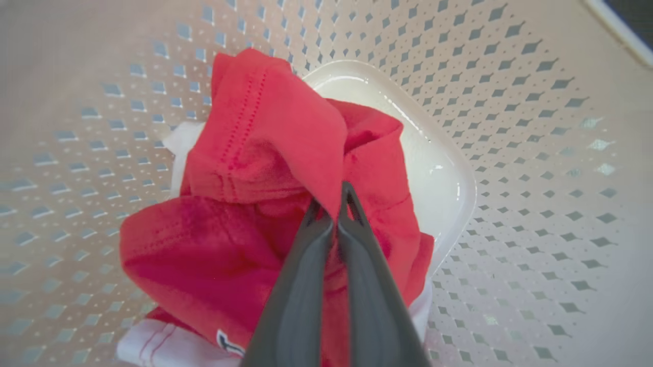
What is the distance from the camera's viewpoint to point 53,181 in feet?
0.284

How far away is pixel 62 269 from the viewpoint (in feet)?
0.318

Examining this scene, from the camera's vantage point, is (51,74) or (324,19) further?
(324,19)

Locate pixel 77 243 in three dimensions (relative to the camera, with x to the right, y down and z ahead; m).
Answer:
(-0.108, 0.030, 0.104)

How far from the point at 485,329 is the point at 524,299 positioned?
27mm

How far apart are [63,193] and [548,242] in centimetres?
24.1

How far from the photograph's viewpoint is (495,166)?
19.5 centimetres

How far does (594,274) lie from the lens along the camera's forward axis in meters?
0.114

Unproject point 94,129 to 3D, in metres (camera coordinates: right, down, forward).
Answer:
(-0.088, -0.017, 0.091)

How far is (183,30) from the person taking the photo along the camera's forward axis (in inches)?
3.70

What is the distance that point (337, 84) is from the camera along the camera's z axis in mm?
211

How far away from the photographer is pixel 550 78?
0.442 ft

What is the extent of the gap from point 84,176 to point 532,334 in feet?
0.712

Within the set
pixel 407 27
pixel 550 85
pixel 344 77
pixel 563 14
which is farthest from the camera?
pixel 344 77

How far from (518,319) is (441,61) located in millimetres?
166

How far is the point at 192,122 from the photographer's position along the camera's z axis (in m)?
0.132

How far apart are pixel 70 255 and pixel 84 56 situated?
84mm

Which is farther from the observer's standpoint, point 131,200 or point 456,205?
point 456,205

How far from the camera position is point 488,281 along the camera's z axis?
0.156 metres

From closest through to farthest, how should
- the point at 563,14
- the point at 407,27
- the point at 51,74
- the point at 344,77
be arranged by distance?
the point at 51,74
the point at 563,14
the point at 407,27
the point at 344,77

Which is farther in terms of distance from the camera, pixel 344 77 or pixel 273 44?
pixel 344 77

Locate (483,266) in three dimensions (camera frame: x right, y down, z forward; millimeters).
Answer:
(107, 63, 166)

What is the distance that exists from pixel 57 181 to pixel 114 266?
0.195ft
